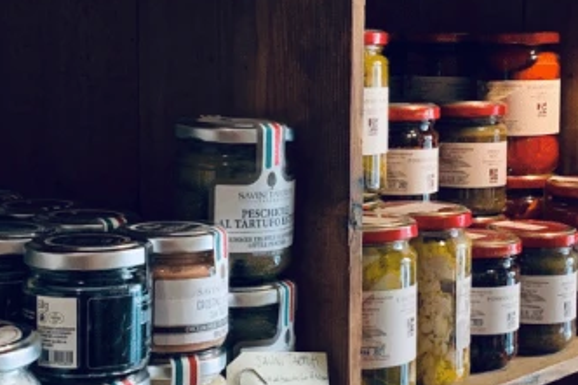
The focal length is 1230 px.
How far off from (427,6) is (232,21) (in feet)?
2.28

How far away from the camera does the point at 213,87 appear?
3.77 ft

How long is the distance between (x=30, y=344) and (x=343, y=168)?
32 cm

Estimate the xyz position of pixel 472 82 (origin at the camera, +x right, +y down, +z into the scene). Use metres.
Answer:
(0.24, -0.14, 1.57)

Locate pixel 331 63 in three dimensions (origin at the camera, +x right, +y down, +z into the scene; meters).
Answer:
(0.04, -0.11, 1.05)

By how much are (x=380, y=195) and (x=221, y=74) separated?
257mm

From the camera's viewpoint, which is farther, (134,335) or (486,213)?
(486,213)

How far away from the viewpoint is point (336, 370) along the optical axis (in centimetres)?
107

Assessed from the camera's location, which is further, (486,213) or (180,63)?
(486,213)

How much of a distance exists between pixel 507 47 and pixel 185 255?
0.70 metres

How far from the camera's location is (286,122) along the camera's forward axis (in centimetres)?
109

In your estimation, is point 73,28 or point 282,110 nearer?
point 282,110

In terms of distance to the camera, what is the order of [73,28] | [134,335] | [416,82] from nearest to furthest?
[134,335] < [73,28] < [416,82]

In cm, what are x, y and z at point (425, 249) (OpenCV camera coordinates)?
(14, 6, 122)

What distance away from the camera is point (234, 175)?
1039 mm

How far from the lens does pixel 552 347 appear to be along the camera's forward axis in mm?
1383

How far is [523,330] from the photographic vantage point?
138cm

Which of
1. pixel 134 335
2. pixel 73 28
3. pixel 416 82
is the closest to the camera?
pixel 134 335

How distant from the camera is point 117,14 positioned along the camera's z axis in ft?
4.10

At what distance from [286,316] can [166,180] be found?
0.23 m

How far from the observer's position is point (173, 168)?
1154mm

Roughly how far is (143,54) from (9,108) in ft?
0.81

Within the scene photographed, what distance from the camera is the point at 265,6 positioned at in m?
1.09
